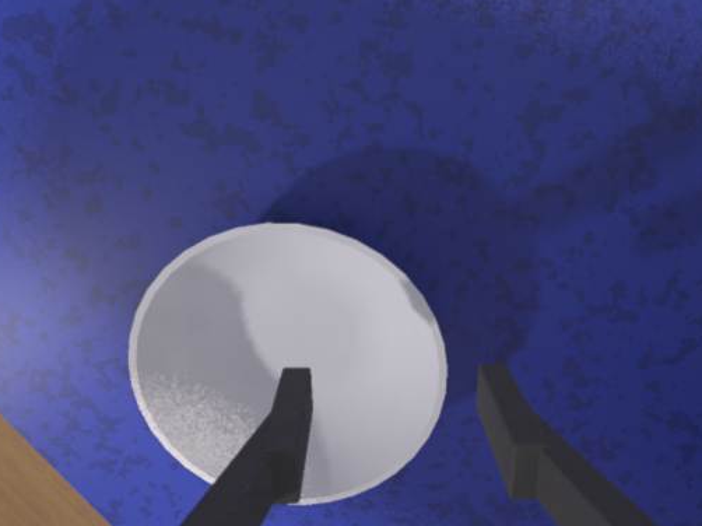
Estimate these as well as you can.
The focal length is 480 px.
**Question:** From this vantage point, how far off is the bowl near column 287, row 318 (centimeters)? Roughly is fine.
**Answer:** 22 cm

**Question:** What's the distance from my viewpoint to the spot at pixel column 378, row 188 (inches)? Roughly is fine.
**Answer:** 8 in

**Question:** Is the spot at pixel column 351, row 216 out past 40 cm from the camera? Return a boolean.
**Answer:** False

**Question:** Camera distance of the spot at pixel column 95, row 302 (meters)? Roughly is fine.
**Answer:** 0.23 m

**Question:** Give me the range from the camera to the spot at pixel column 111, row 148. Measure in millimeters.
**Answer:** 202 mm

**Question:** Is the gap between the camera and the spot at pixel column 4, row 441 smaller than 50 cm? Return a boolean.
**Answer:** False

